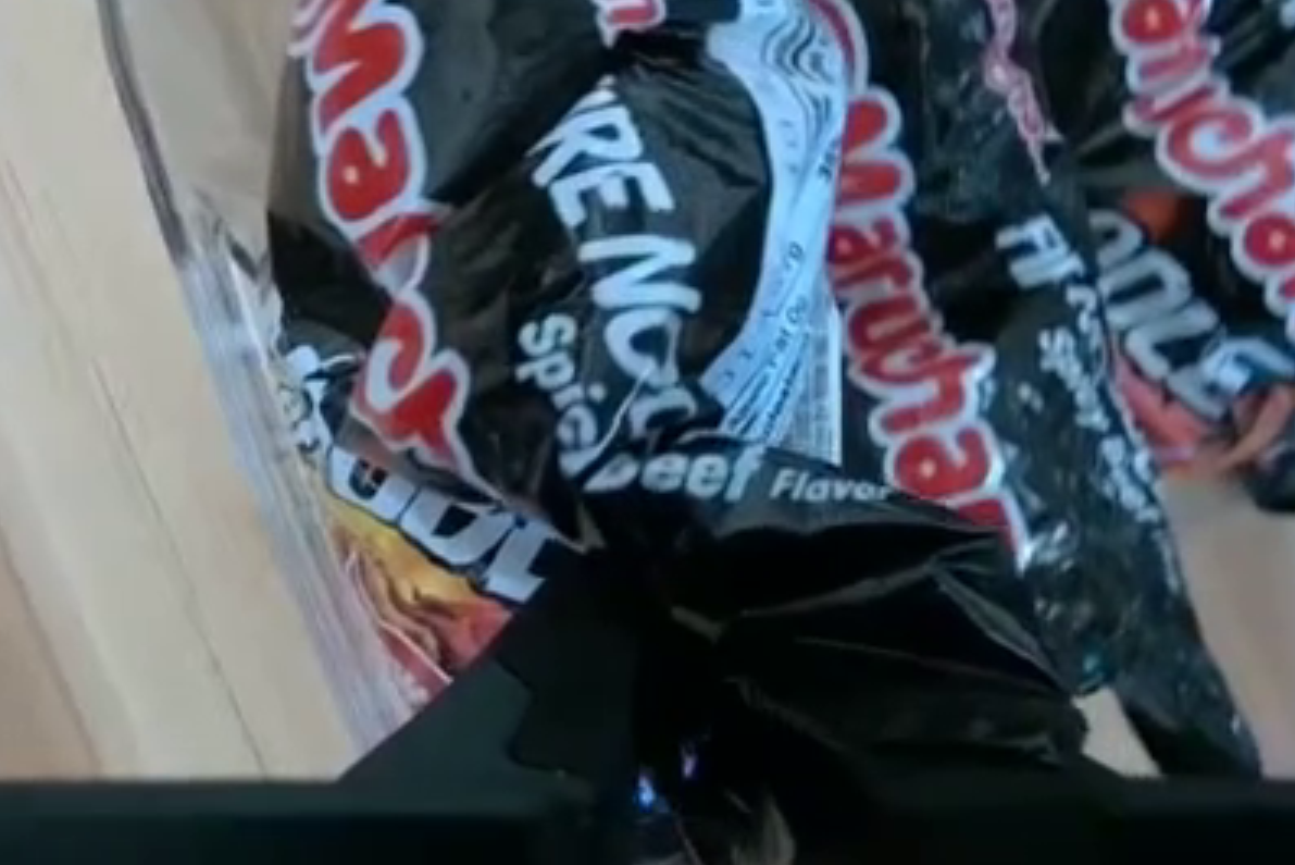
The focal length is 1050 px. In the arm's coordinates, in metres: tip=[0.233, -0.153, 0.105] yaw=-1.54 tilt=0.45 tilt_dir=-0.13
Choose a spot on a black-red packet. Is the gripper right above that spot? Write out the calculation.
Black-red packet: pixel (621, 285)
Spot straight below the gripper: (686, 566)
Error right in the image: about -0.009 m
Error up in the image: about 0.026 m
Image right, in the arm's axes = (cos(yaw), sin(yaw)) = (cos(-1.54), sin(-1.54)) = (0.031, -1.000)
Image up, in the arm's axes = (-sin(yaw), cos(yaw)) = (1.000, 0.031)
Move = error right * image right + error up * image up = -0.009 * (0.031, -1.000) + 0.026 * (1.000, 0.031) = (0.026, 0.010) m
New position = tip + move = (0.233, -0.153) + (0.026, 0.010) = (0.259, -0.143) m
Distance to move = sqrt(0.026^2 + 0.010^2) = 0.028 m
Lined up (within 0.02 m)? 0.028 >= 0.02, so no
